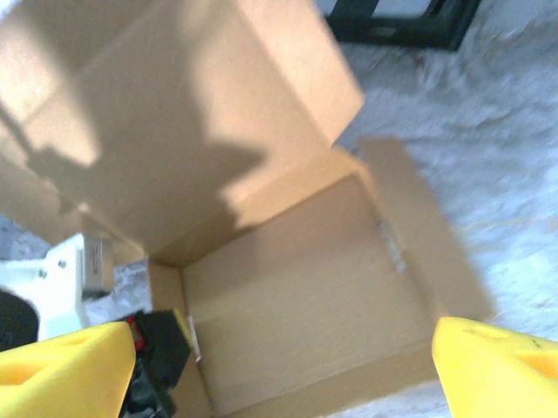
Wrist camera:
How do I reposition the tool tip sideways and up or down so it's aimed at the box located at [177, 138]?
Answer: I'd say 0.072 meters left and 0.015 meters up.
What's the approach distance from the fingertips to the box located at [177, 138]?
Answer: Roughly 0.167 meters.
